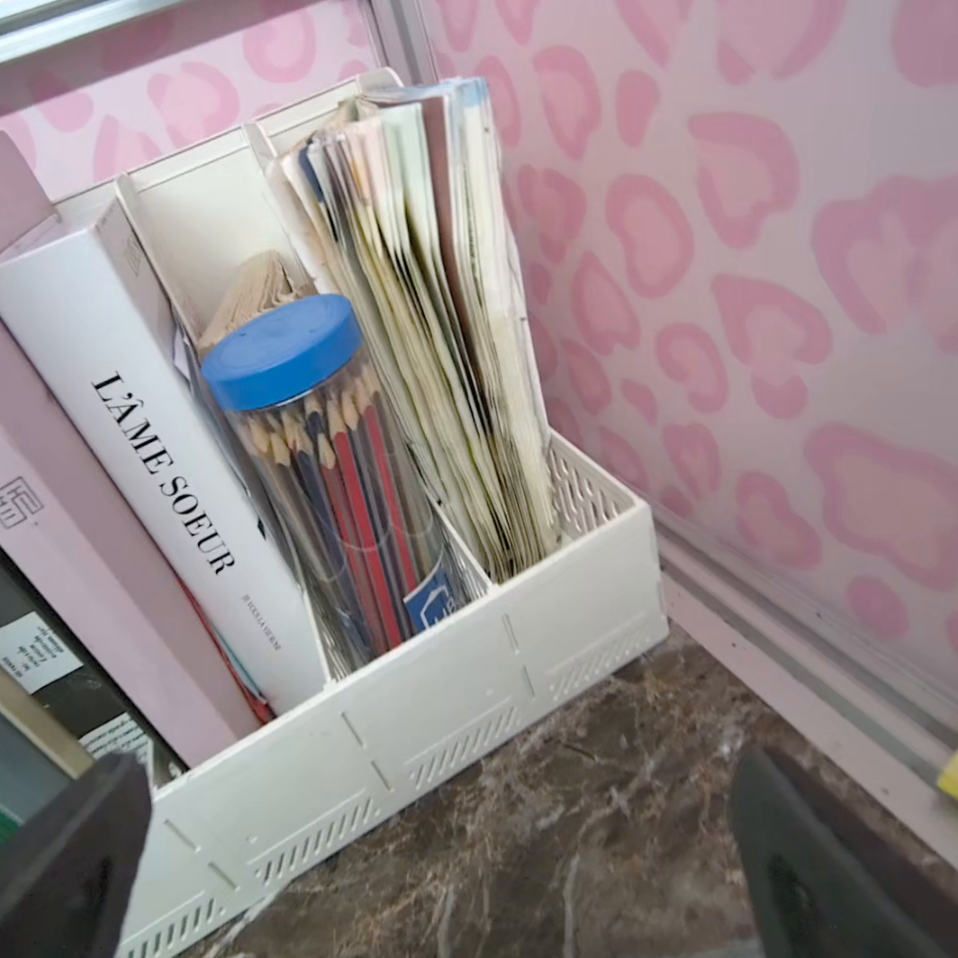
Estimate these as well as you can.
Operator: Would the gripper still be short of the blue-lidded pencil jar at [324, 460] after advancing 29 centimeters in the direction it points? True or false?
Robot: False.
Operator: Relative to my gripper, is the blue-lidded pencil jar at [324, 460] on the left or the right?
Robot: Left.
